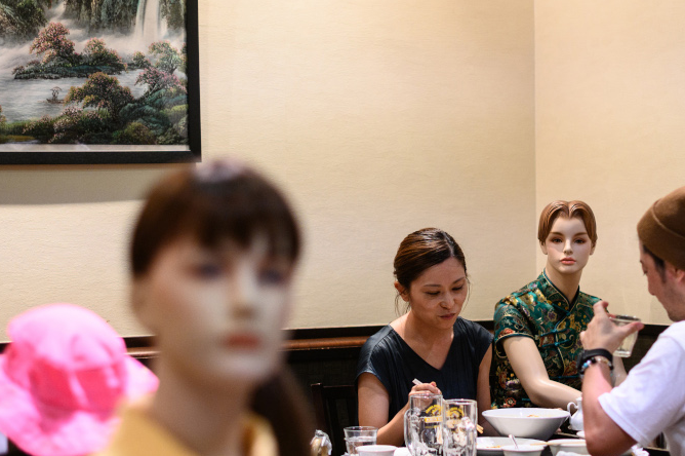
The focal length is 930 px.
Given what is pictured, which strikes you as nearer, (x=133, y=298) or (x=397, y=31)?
(x=133, y=298)

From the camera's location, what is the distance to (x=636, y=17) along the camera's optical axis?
379cm

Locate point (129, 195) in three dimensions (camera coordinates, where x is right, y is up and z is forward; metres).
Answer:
(-0.80, 0.12, 3.52)

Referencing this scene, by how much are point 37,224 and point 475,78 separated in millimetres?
2004

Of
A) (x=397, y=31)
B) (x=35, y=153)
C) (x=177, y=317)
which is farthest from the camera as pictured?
(x=397, y=31)

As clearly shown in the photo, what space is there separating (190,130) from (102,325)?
2.38 metres

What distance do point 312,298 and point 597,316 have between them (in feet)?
5.90

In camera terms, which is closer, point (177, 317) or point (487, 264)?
point (177, 317)

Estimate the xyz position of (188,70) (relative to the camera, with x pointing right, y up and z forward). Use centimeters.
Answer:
(-59, 61, 358)

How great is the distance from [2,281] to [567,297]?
2.04 metres

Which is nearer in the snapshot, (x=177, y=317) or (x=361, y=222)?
(x=177, y=317)

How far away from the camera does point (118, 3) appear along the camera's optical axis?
11.4ft

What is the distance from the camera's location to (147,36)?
3.52 m

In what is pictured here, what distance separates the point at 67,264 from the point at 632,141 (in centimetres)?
230

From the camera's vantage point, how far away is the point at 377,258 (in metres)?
3.94

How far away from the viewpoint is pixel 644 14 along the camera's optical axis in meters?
3.75

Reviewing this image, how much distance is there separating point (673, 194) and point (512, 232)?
2.27 meters

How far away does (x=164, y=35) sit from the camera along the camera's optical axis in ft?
11.6

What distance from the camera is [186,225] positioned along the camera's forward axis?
2.23 ft

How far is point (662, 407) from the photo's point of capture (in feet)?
6.12

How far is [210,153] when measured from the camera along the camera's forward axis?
3.66 metres

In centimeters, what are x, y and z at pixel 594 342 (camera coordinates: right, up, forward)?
(59, -27, 216)

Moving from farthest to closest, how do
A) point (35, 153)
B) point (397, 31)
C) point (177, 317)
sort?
point (397, 31)
point (35, 153)
point (177, 317)
